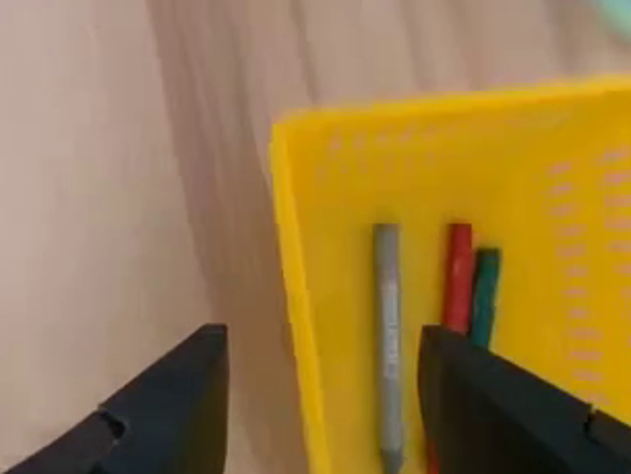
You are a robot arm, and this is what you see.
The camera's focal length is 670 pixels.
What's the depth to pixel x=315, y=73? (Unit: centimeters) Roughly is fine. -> I'd estimate 23 cm.
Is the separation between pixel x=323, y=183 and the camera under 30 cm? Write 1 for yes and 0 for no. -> 1
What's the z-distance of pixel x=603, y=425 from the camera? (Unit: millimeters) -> Maybe 74 mm.
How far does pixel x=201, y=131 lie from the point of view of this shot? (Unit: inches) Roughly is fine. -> It's about 9 in away.
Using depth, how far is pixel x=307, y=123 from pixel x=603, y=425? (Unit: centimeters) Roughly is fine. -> roughly 12 cm
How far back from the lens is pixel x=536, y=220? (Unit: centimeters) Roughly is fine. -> Estimated at 24 cm.
